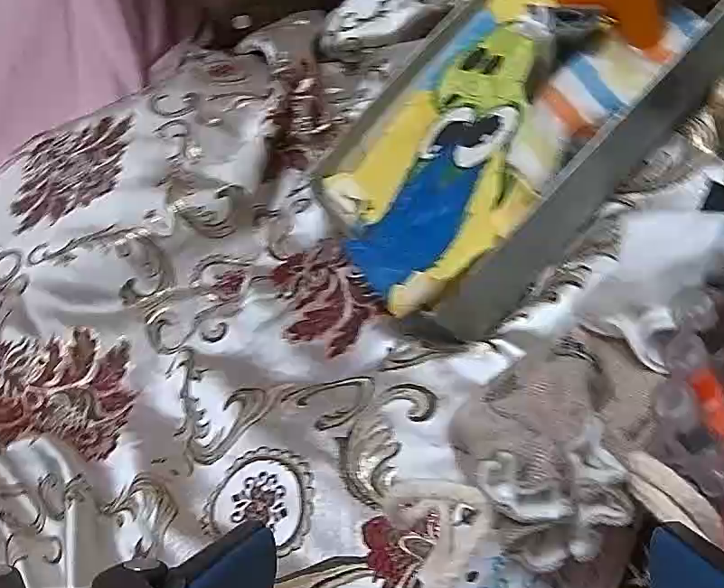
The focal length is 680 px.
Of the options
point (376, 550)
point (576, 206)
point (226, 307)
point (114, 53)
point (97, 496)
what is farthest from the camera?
point (114, 53)

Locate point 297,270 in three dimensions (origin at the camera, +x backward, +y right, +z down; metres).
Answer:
(-0.549, -0.052, -0.019)

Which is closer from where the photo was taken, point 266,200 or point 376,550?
point 376,550

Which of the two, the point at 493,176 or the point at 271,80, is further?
the point at 271,80

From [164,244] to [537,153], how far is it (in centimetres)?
38.1

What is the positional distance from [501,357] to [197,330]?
308mm

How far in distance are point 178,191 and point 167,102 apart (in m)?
0.16

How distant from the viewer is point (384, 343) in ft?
1.30

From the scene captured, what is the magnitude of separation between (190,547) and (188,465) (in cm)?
8.5

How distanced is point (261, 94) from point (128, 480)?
17.74 inches

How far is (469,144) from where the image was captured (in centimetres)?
46.9

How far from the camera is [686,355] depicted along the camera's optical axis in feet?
0.62

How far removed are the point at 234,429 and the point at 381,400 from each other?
11.0 centimetres

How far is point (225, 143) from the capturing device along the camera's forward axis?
0.67 metres

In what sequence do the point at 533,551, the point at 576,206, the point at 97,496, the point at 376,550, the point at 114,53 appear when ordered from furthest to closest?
the point at 114,53 > the point at 97,496 > the point at 576,206 > the point at 376,550 > the point at 533,551

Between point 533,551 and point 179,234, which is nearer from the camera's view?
point 533,551

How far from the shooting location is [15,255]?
0.64 m

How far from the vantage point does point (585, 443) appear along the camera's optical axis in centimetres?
16.3

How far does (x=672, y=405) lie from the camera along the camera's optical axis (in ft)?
0.58

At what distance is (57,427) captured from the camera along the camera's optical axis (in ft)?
1.70

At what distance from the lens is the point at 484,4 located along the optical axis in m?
0.54

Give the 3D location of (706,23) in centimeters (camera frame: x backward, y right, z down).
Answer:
(-30.9, 17.7, -15.1)

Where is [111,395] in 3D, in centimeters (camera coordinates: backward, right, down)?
(-54.3, -21.4, 8.0)
